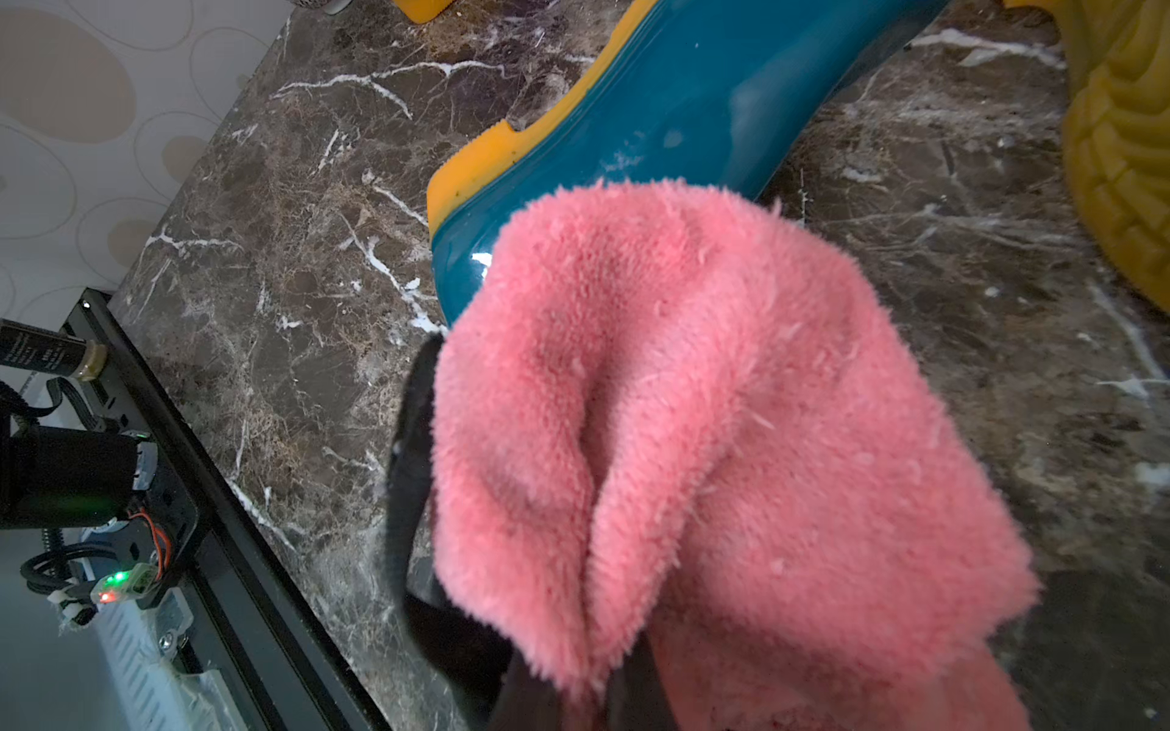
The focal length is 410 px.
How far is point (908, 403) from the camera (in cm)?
7.7
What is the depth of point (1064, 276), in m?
0.149
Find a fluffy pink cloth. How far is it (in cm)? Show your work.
Position in the image: (709, 473)
Opposite edges: (434, 457), (972, 457)
Span in the image = 972 − 434 = 538 px
Actual span ≈ 10.0 cm
Distance = focal length × actual span ÷ span in the image = 410 × 10.0 ÷ 538 = 7.6 cm
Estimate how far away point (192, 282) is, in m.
0.389
